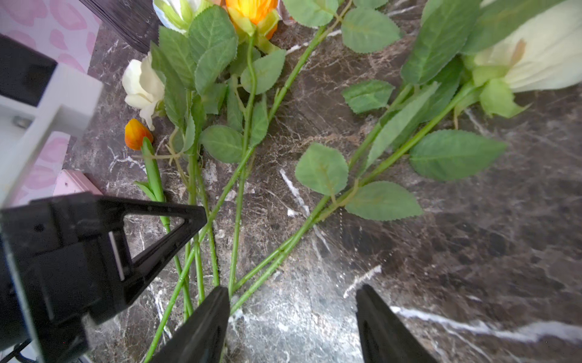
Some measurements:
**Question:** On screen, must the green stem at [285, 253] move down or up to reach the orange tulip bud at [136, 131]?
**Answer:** up

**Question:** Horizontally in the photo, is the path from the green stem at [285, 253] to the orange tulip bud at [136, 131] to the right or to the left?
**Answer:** left

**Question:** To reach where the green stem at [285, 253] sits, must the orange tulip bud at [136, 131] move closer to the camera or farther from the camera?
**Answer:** closer

